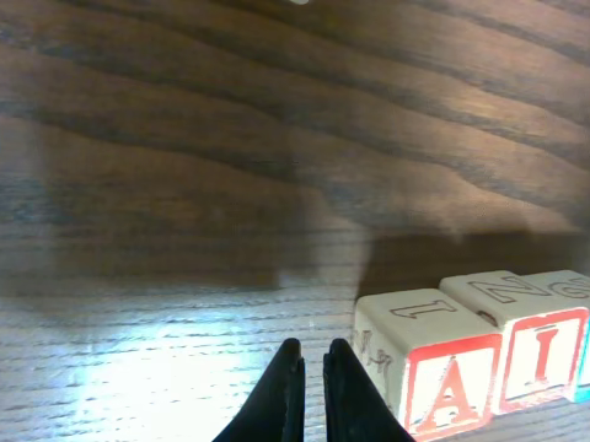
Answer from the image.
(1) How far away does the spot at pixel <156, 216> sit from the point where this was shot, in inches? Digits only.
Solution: 4
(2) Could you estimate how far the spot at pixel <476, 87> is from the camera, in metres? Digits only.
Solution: 0.11
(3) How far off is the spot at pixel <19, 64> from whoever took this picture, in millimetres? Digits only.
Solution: 83
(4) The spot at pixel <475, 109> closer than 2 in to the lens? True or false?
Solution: false
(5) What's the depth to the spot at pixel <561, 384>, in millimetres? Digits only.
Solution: 111
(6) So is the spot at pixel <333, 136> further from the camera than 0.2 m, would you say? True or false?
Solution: false
